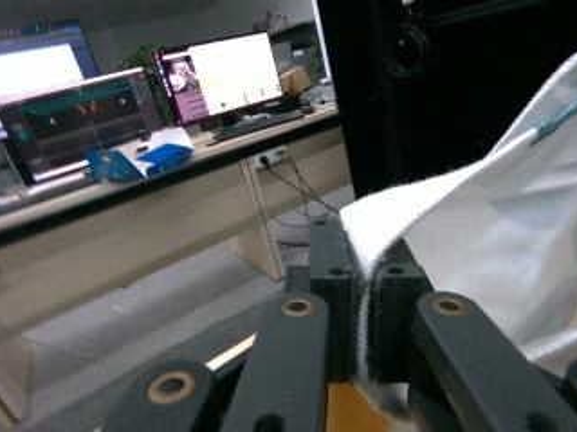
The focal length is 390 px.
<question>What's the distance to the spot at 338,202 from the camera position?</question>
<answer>2.20 m.</answer>
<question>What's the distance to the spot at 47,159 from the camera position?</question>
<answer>1.74 m.</answer>
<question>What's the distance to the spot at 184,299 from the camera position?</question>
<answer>2.08 m.</answer>
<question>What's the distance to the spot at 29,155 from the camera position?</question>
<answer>1.71 m.</answer>
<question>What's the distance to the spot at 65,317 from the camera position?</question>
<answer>2.18 m.</answer>
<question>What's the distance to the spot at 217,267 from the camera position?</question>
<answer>2.32 m.</answer>
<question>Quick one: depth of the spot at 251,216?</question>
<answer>1.86 m.</answer>
